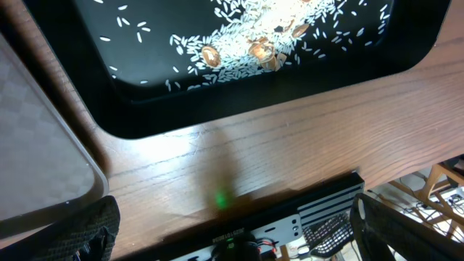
(1) sideways + vertical offset from gripper axis to the black tray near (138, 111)
No need to be exact.
Solution: 78 millimeters to the left and 2 millimeters up.
